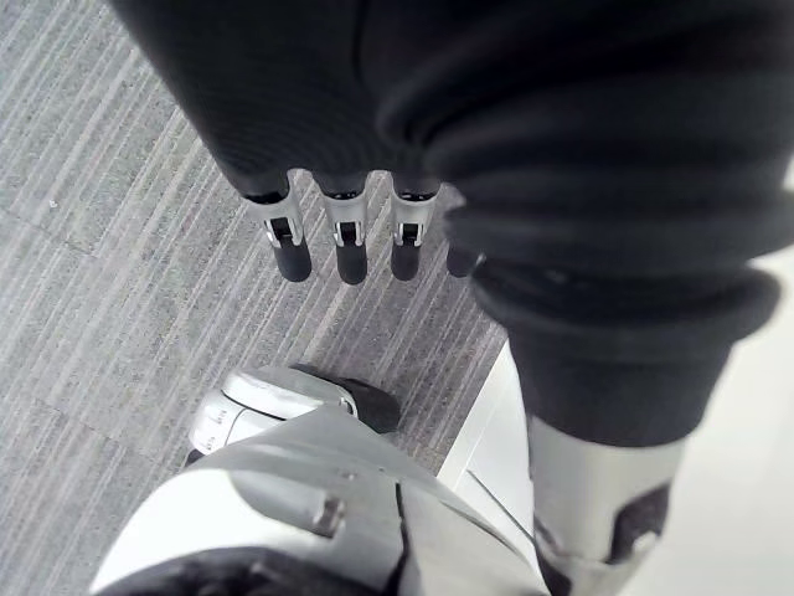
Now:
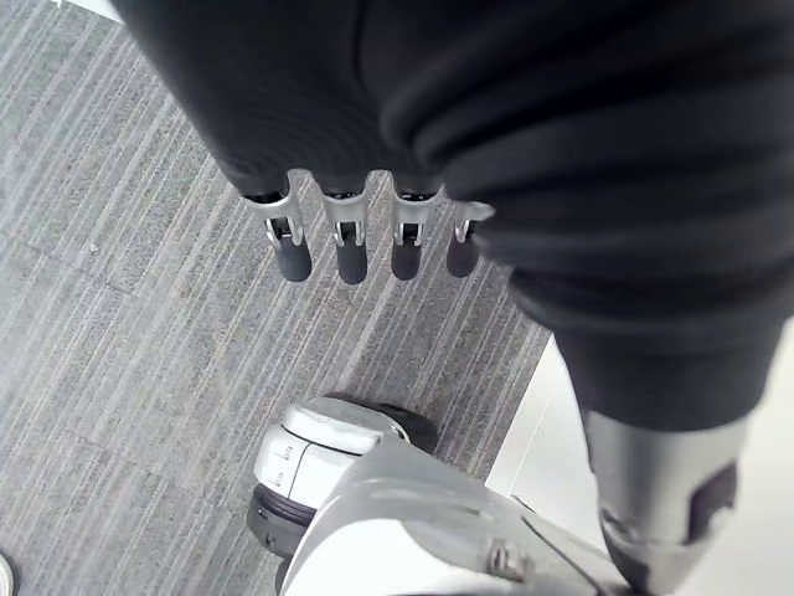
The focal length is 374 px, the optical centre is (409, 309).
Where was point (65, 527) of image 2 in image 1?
[21, 488]
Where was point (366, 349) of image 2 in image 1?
[333, 322]
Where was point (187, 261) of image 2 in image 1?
[150, 222]
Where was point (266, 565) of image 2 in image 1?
hidden
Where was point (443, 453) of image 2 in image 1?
[406, 429]
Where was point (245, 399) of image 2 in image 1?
[206, 367]
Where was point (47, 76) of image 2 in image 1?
[9, 20]
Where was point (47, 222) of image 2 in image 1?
[5, 176]
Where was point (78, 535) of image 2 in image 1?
[35, 497]
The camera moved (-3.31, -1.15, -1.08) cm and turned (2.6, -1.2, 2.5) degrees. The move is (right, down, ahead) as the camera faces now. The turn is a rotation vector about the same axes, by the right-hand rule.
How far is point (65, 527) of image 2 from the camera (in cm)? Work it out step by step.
Match in image 1: (21, 488)
Lens distortion: too large to triangulate
Depth by eye ≈ 53.2 cm
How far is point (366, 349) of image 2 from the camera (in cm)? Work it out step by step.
Match in image 1: (333, 322)
Lens distortion: small
With the camera's turn undone = (333, 322) rotated by (-2.6, 1.2, -2.5) degrees = (342, 342)
Shift in x = 342 − 366 = -24 px
Pixels from centre = 342 − 409 = -67 px
Depth = (focal length × move right − pixels from centre × move ahead) / shift = (374 × (-3.31) − (-67) × (-1.08)) / (-24) = (-1237.94 − 72.36) / (-24) = -1310.3 / (-24) = 54.6 cm
